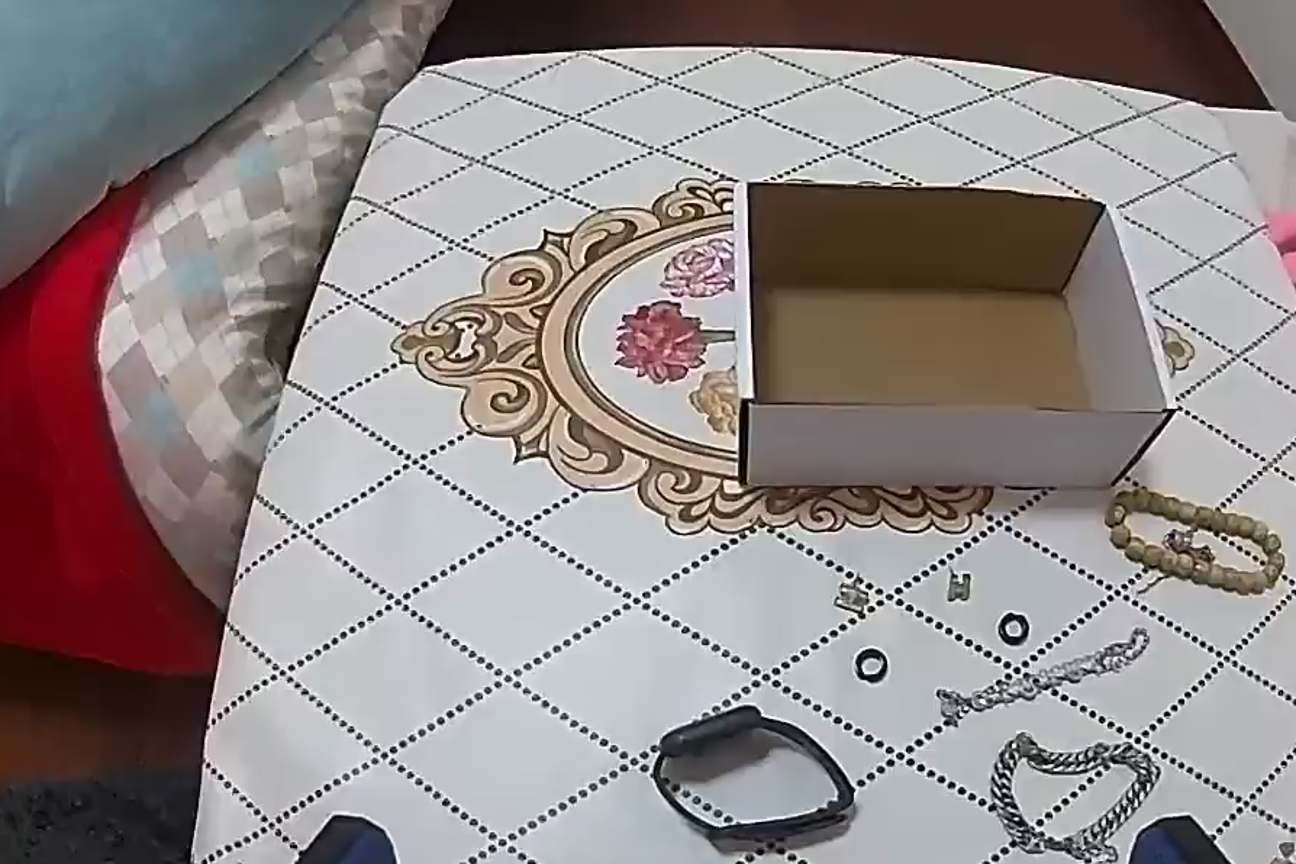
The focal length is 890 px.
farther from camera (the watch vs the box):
the box
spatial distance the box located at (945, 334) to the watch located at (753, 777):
9.3in
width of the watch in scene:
2.7in
